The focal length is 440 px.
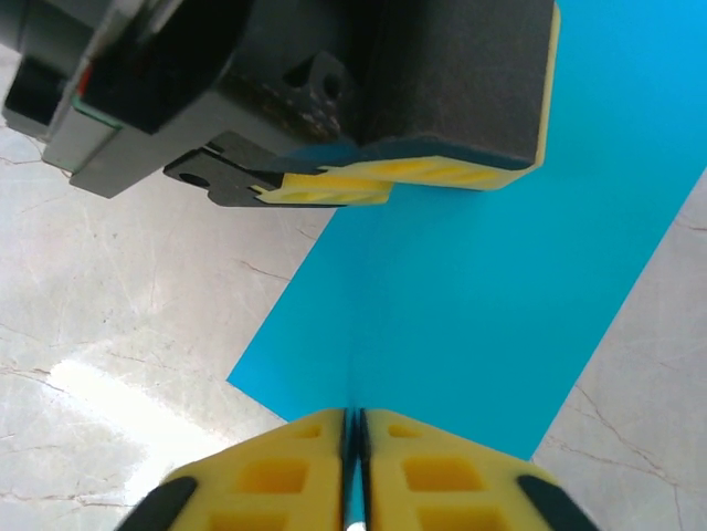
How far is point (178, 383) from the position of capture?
14.3cm

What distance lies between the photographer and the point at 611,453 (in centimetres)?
14.1

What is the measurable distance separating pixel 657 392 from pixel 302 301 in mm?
122

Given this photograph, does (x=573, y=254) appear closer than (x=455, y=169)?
No

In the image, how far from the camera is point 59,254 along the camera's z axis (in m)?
0.15

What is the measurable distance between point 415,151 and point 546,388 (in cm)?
11.1

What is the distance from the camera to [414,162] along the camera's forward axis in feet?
0.23

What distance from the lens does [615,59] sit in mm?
150

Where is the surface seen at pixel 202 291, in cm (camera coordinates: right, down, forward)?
(-4.9, 0.8, 14.6)

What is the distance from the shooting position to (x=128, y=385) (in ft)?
0.47

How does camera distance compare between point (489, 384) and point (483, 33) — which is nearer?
point (483, 33)

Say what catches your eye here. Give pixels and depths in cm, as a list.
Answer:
- sheet (497, 309): 14.3 cm

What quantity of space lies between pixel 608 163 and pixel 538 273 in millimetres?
46

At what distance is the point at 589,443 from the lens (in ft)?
0.46

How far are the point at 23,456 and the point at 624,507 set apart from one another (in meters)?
0.20

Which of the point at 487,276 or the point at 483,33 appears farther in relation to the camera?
the point at 487,276

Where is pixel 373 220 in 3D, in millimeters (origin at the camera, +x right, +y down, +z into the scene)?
(9, -15, 145)

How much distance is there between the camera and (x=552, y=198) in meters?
0.14
